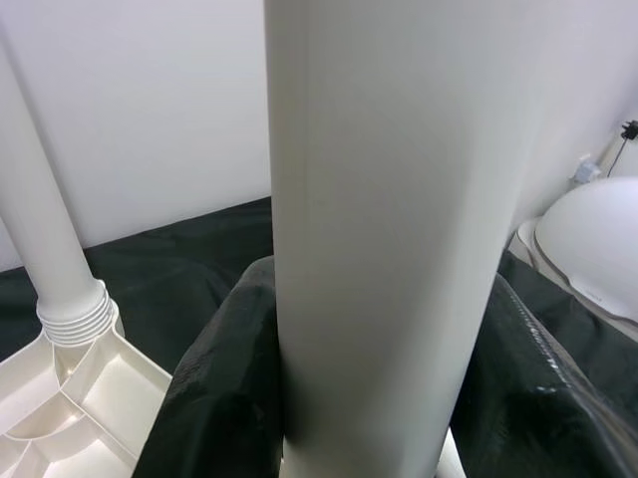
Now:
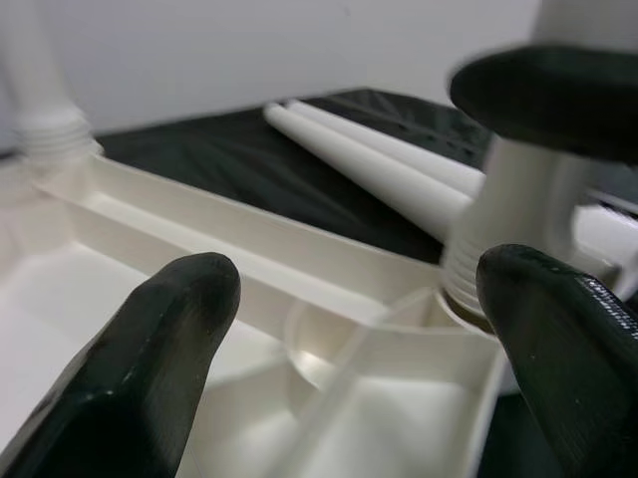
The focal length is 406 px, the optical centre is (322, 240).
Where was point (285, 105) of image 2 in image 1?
hidden
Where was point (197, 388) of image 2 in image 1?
on the gripper
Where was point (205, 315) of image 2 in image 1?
on the gripper
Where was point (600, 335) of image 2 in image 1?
on the gripper
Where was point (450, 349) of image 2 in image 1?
out of view
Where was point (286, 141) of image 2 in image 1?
hidden
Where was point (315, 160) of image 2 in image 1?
hidden
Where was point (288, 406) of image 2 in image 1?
out of view
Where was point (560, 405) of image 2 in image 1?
on the gripper
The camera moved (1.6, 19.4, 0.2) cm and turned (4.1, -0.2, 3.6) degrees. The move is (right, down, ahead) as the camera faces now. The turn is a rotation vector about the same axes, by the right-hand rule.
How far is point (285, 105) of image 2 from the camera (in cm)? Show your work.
Same point in image 1: hidden, so can't triangulate
Depth ~ 61.8 cm
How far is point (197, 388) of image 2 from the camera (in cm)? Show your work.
Same point in image 1: it moves with the camera, so can't triangulate
Depth ~ 8.0 cm
